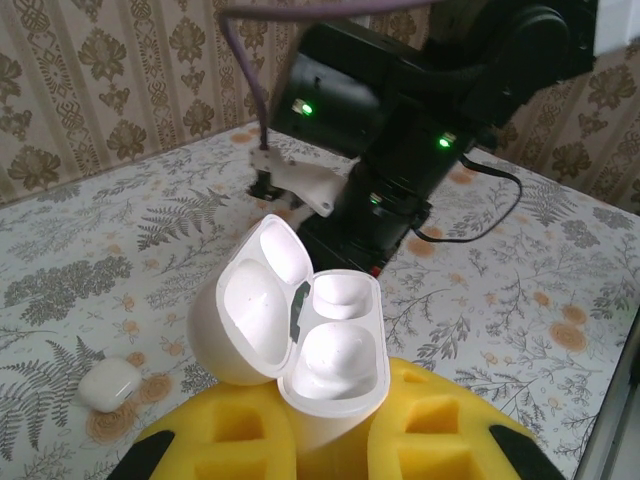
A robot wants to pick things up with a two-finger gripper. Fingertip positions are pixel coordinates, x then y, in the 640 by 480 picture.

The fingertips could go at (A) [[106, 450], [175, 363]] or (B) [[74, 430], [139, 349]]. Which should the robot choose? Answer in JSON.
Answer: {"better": "B", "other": "misses"}

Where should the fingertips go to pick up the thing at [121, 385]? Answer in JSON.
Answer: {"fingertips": [[73, 433], [144, 349]]}

